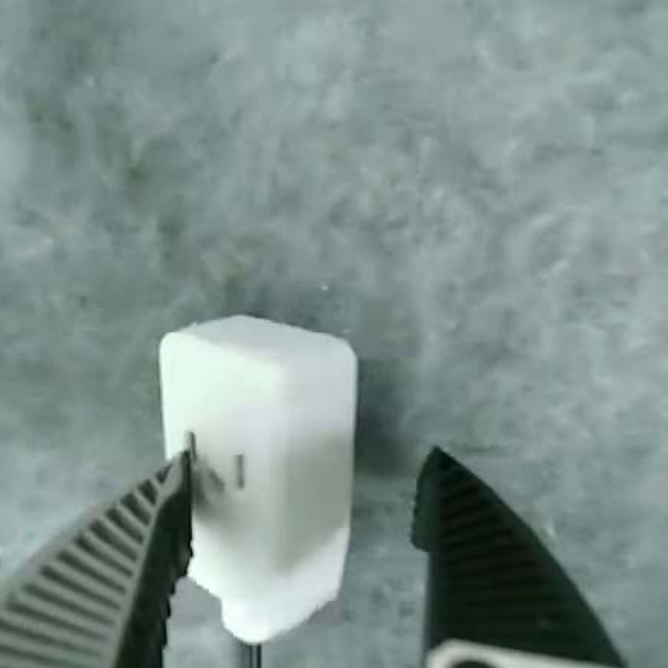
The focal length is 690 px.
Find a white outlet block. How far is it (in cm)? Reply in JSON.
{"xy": [256, 464], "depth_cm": 10.6}
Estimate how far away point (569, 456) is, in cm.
12.3
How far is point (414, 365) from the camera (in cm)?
12.4
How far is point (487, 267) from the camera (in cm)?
11.7
